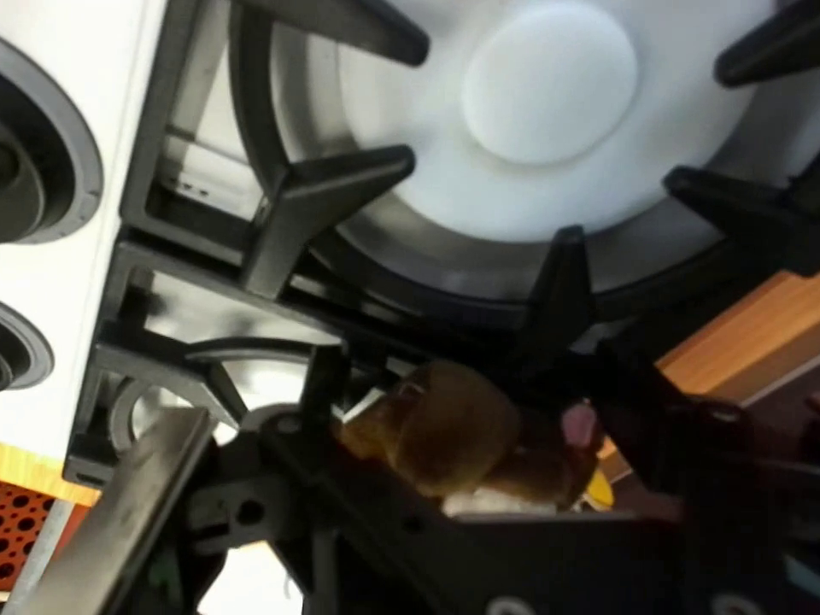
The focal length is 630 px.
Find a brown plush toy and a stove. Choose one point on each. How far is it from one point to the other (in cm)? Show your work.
Brown plush toy: at (468, 445), depth ≈ 14.4 cm
Stove: at (229, 184), depth ≈ 14.6 cm
Difference in the image plane ≈ 8.2 cm
Depth difference = 14.6 - 14.4 = 0.2 cm
Straight-line distance = √(difference in the image plane² + depth difference²) = √(8.2² + 0.2²) = 8.2 cm
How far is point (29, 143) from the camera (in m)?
0.13
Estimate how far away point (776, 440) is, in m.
0.12
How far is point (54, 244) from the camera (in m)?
0.16
